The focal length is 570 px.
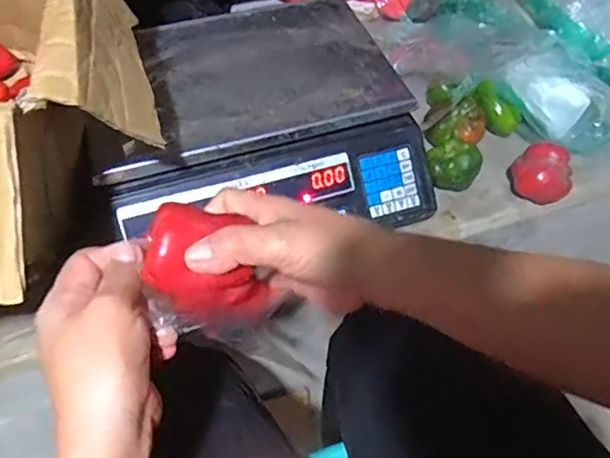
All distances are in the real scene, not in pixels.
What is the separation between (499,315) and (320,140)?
0.313 meters

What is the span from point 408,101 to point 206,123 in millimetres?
211

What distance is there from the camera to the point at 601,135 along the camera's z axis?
27.45 inches

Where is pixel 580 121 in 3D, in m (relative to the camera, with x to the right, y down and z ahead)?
(0.352, -0.138, 0.714)

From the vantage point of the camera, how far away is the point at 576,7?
0.758 meters

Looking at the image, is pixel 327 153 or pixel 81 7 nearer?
pixel 81 7

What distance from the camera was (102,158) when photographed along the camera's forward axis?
56.8cm

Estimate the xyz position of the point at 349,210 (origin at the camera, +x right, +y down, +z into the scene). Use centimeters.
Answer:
(4.7, -2.0, 59.7)

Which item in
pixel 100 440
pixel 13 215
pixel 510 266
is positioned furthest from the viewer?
pixel 13 215

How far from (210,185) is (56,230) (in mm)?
170

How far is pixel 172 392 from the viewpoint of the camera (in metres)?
0.487

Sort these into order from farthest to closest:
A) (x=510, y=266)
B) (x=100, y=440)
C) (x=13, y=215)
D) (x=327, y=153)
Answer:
(x=327, y=153), (x=13, y=215), (x=510, y=266), (x=100, y=440)

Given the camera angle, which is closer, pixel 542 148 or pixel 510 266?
pixel 510 266

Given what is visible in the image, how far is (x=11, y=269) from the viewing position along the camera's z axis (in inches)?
13.79

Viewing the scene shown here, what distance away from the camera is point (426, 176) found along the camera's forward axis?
612 mm

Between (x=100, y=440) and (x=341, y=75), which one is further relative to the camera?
(x=341, y=75)

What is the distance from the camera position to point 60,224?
0.589 m

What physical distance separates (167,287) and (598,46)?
26.38 inches

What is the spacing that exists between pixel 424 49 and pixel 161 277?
0.539 meters

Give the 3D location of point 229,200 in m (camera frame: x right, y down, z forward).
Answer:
(-0.048, -0.019, 0.361)

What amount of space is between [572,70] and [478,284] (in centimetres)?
48.2

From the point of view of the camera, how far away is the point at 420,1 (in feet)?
2.663

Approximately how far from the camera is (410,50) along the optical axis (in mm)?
765
